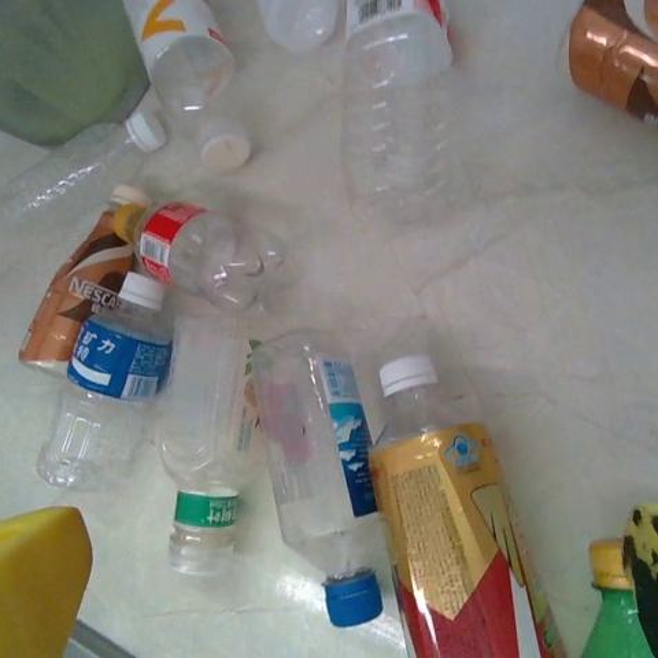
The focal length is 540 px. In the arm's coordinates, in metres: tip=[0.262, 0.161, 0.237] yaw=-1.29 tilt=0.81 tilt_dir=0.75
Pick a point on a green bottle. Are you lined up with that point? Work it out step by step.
Green bottle: at (616, 636)
Where the gripper would land, going straight down: (530, 485)
Error right in the image ≈ 0.035 m
Error up in the image ≈ -0.060 m
Image right, in the arm's axes = (cos(yaw), sin(yaw)) = (cos(-1.29), sin(-1.29)) = (0.277, -0.961)
Image up, in the arm's axes = (-sin(yaw), cos(yaw)) = (0.961, 0.277)
Move = error right × image right + error up × image up = 0.035 × (0.277, -0.961) + (-0.060) × (0.961, 0.277) = (-0.048, -0.050) m
Target = tip + move = (0.262, 0.161) + (-0.048, -0.050) = (0.214, 0.111) m
Length of the move = √((-0.048)² + (-0.050)²) = 0.069 m
Lined up (within 0.02 m)? 0.069 ≥ 0.02, so no
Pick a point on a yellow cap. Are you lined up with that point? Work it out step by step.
Yellow cap: at (606, 551)
Where the gripper would land, going straight down: (530, 485)
Error right in the image ≈ 0.035 m
Error up in the image ≈ -0.027 m
Image right, in the arm's axes = (cos(yaw), sin(yaw)) = (cos(-1.29), sin(-1.29)) = (0.277, -0.961)
Image up, in the arm's axes = (-sin(yaw), cos(yaw)) = (0.961, 0.277)
Move = error right × image right + error up × image up = 0.035 × (0.277, -0.961) + (-0.027) × (0.961, 0.277) = (-0.016, -0.041) m
Target = tip + move = (0.262, 0.161) + (-0.016, -0.041) = (0.246, 0.120) m
Length of the move = √((-0.016)² + (-0.041)²) = 0.044 m
Lined up (within 0.02 m)? 0.044 ≥ 0.02, so no
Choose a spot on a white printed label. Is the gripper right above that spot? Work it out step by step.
White printed label: at (167, 21)
Where the gripper would land, going straight down: (530, 485)
Error right in the image ≈ -0.219 m
Error up in the image ≈ 0.333 m
Image right, in the arm's axes = (cos(yaw), sin(yaw)) = (cos(-1.29), sin(-1.29)) = (0.277, -0.961)
Image up, in the arm's axes = (-sin(yaw), cos(yaw)) = (0.961, 0.277)
Move = error right × image right + error up × image up = -0.219 × (0.277, -0.961) + 0.333 × (0.961, 0.277) = (0.259, 0.303) m
Target = tip + move = (0.262, 0.161) + (0.259, 0.303) = (0.521, 0.464) m
Length of the move = √(0.259² + 0.303²) = 0.399 m
Lined up (within 0.02 m)? 0.399 ≥ 0.02, so no
